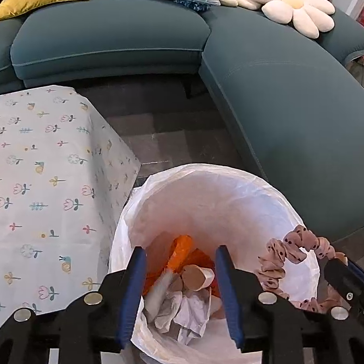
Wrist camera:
Where along the depth axis is the teal sofa at 297,120, counting from the camera?
Estimated at 54.0 cm.

What depth would a depth sensor at the camera report for the small paper cup at 198,275?
Roughly 37.6 cm from the viewpoint.

Taking depth into account, what's the distance between the spot at 191,82 and the spot at 167,152?
About 39.0 cm, straight-line.

At what distance from the camera does the counter at 19,152 appear?
29.4 cm or so.

Would you say the spot at 191,82 or the white-lined trash bin at 206,188 is farther from the camera?
The spot at 191,82 is further.

Work out how far the spot at 152,212 is from the camera's viewpoint.
Estimated at 30.3 cm.

